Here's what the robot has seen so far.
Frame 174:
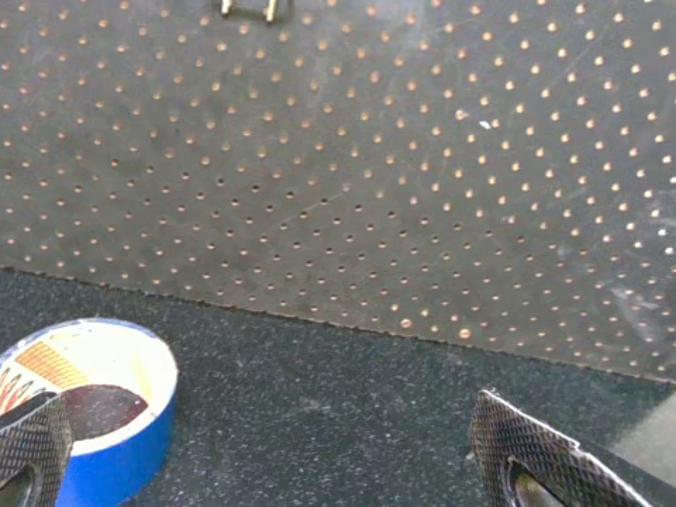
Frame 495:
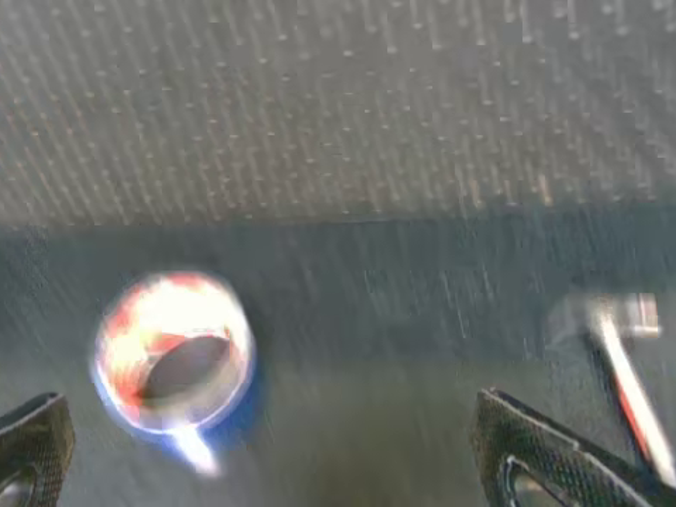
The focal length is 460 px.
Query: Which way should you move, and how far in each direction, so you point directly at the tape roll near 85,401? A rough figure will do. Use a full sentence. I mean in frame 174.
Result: Getting the TCP in line with the tape roll near 85,401 takes 11 cm to the left and 12 cm down.
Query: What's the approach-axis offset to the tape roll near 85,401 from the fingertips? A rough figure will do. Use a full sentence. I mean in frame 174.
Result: The tape roll near 85,401 lies ahead of the gripper tips, along the gripper axis, by 12 cm.
